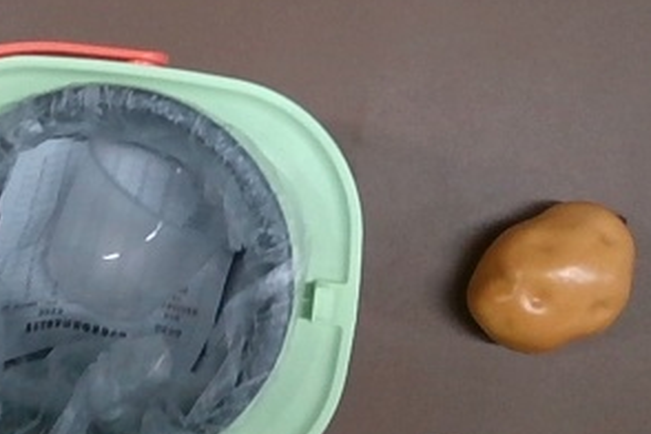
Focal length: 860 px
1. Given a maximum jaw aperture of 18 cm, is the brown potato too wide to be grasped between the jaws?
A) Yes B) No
B) No
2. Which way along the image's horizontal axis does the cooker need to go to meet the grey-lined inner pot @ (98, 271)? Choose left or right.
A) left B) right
A) left
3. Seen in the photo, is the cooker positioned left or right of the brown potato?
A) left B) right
A) left
